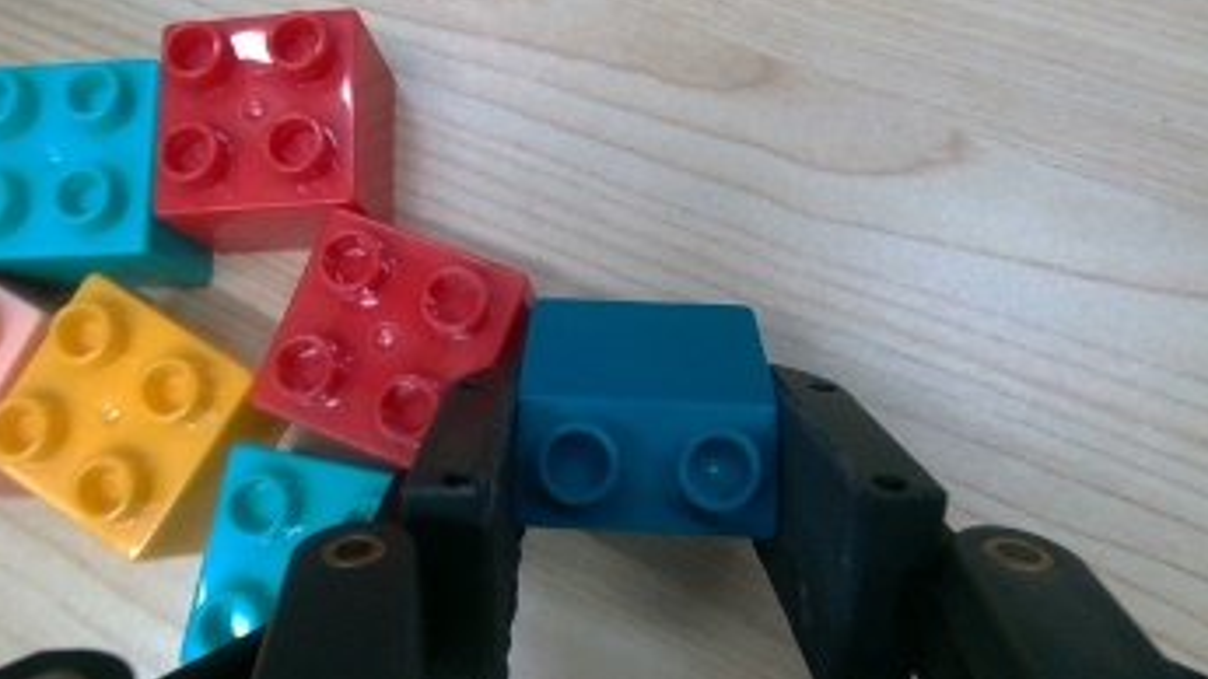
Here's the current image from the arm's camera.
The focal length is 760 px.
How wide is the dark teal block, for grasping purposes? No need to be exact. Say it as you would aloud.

Three centimetres.

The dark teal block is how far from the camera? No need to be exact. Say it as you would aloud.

Eight centimetres.

